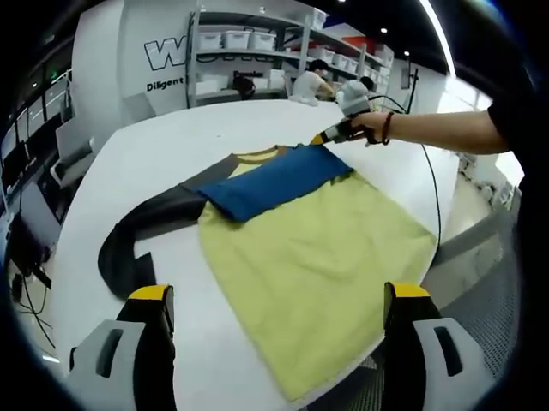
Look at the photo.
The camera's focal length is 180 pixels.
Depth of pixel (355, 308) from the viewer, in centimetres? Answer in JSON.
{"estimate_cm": 17.1}
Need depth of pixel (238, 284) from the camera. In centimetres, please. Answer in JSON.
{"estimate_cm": 18.7}
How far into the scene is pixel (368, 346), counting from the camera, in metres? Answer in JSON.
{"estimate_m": 0.134}
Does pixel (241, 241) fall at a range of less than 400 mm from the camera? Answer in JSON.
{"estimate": true}
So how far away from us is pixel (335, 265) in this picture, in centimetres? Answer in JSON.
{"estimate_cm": 21.6}
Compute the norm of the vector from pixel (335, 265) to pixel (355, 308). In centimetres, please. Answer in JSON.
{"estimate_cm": 6.4}
